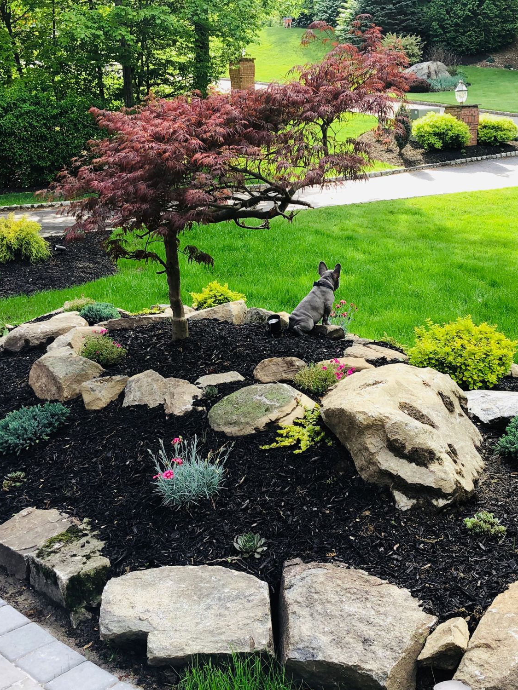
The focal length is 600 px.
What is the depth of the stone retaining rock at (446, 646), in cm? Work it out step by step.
Edge pixels: (459, 617), (434, 668)
Actual size: about 26.3 cm
Apparent size = sqrt((459 - 434)^2 + (668 - 617)^2) = 57 px
Depth = focal length * actual size / apparent size = 600 * 26.3 / 57 = 276.8 cm
